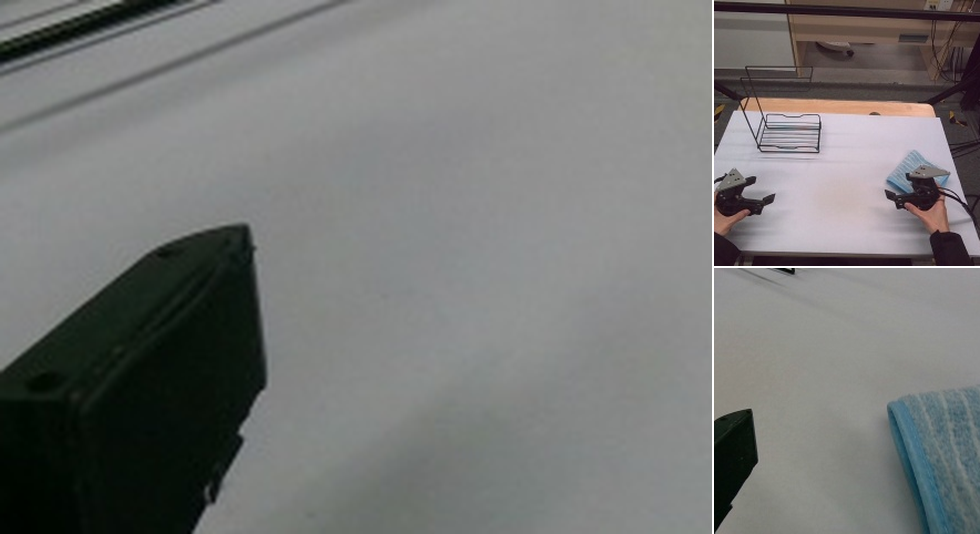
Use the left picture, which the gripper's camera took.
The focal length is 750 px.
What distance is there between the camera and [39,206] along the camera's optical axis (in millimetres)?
183

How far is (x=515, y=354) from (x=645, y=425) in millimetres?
29

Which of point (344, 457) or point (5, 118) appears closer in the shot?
point (344, 457)

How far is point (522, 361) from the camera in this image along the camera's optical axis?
0.151m

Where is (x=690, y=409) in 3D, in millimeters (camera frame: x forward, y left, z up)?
(141, -67, -29)

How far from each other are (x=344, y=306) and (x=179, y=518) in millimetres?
85

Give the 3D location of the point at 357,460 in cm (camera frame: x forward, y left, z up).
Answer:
(14.2, -0.1, -3.6)

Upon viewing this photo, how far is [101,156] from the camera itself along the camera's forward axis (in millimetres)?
191

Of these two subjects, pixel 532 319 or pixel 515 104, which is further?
pixel 515 104

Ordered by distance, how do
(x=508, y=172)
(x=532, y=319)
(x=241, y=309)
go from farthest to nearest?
(x=508, y=172) > (x=532, y=319) > (x=241, y=309)

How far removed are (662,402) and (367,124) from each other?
9.9 centimetres

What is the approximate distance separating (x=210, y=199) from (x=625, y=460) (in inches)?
4.24

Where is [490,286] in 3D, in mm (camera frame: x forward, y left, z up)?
(162, -30, -4)

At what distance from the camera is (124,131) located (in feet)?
0.639

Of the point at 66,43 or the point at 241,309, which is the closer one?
the point at 241,309

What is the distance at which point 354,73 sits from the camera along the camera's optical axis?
20.3 centimetres

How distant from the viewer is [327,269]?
0.167 m

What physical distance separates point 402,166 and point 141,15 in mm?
93

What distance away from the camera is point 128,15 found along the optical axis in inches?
8.69

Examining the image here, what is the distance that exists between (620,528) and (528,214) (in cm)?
7.3

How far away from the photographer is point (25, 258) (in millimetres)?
175

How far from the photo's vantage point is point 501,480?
0.137 m

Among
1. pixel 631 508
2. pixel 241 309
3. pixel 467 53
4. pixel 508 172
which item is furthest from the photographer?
pixel 467 53
